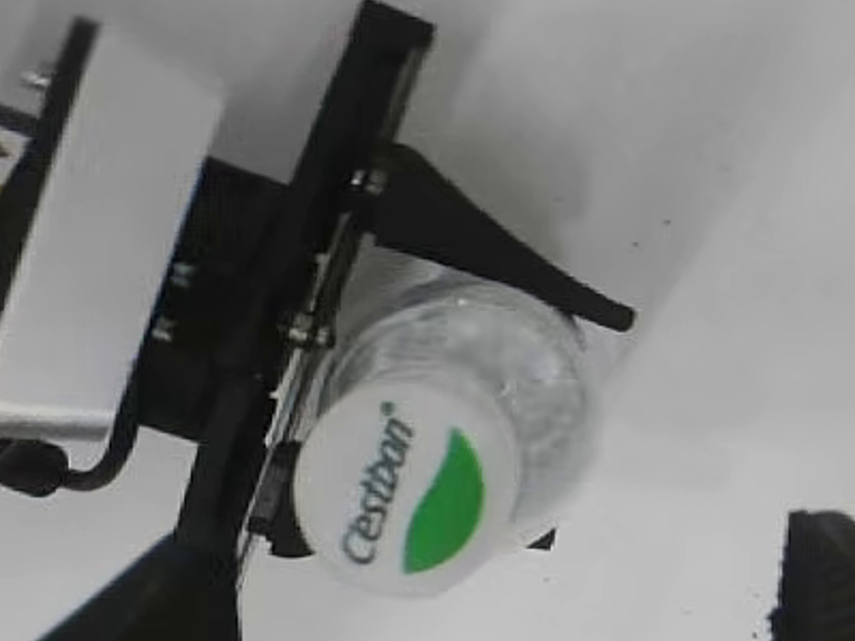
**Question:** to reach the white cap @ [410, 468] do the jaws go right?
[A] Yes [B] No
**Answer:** B

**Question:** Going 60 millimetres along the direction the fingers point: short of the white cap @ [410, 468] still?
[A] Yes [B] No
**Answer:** B

